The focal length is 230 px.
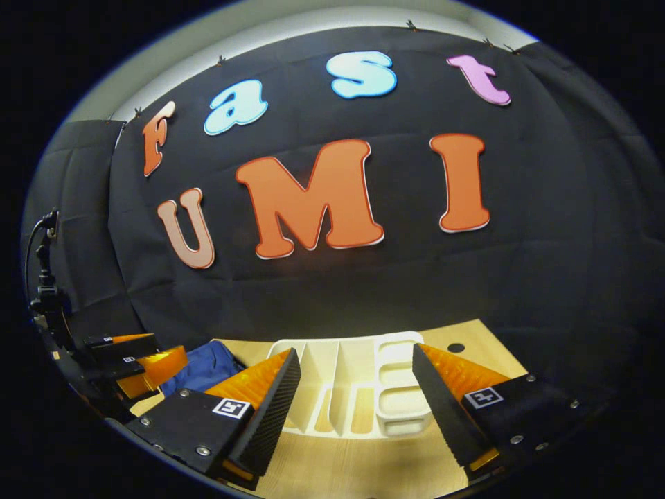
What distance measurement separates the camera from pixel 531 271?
532 millimetres

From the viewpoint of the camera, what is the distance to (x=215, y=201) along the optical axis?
0.581 metres

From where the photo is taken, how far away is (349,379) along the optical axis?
0.459 meters

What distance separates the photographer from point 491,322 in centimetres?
60.5

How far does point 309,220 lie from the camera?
0.560 meters

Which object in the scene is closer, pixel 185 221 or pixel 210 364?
pixel 210 364

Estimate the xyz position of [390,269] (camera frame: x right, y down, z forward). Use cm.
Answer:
(15.4, 6.2, 58.1)

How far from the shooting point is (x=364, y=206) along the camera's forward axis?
53.7cm

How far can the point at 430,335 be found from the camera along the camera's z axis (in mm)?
633

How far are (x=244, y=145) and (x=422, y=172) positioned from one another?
492 mm

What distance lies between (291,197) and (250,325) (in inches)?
19.71

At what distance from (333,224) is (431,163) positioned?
0.314 metres

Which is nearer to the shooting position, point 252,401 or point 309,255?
point 252,401

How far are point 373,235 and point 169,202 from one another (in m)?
0.681

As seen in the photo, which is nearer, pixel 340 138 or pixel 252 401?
pixel 252 401

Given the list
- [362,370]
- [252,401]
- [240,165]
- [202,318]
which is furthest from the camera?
[202,318]

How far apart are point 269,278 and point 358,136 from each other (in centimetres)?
50.4

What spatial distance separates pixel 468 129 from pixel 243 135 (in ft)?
2.105

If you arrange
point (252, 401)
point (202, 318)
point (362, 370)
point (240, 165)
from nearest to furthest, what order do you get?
point (252, 401)
point (362, 370)
point (240, 165)
point (202, 318)

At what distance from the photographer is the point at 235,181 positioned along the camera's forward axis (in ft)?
1.836

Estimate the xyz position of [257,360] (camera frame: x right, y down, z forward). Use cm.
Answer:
(-25.6, 41.2, 62.9)

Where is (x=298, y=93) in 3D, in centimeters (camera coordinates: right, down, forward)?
(-10.5, -51.2, 48.8)

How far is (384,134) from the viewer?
0.489 meters
